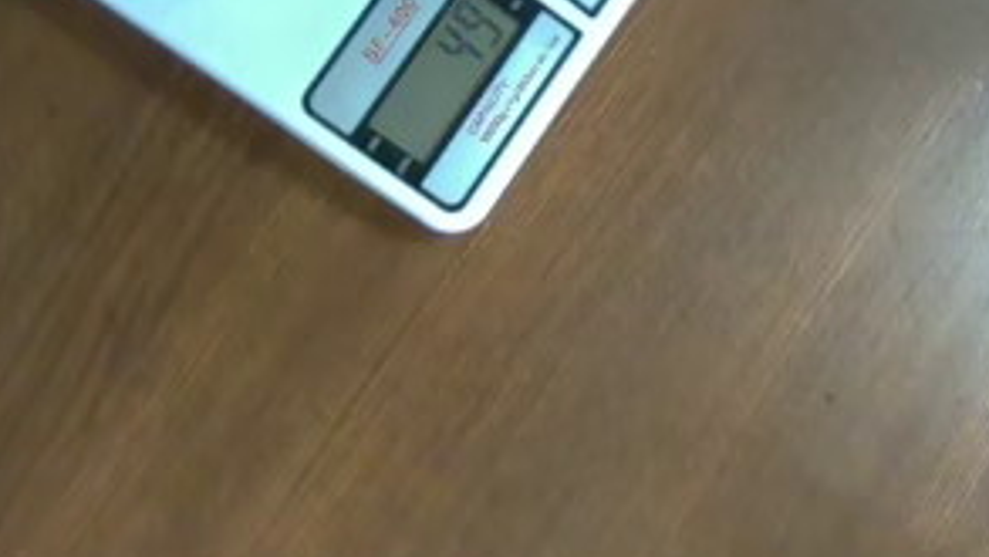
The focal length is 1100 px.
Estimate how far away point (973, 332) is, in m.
0.362
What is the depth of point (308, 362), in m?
0.332
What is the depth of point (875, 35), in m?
0.362
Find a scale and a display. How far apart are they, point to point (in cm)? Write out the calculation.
Scale: pixel (396, 1), depth ≈ 31.9 cm
Display: pixel (450, 69), depth ≈ 32.3 cm
Offset across the image ≈ 2.4 cm
Depth offset = 32.3 - 31.9 = 0.4 cm
Total distance = sqrt(offset across the image^2 + depth offset^2) = sqrt(2.4^2 + 0.4^2) = 2.4 cm
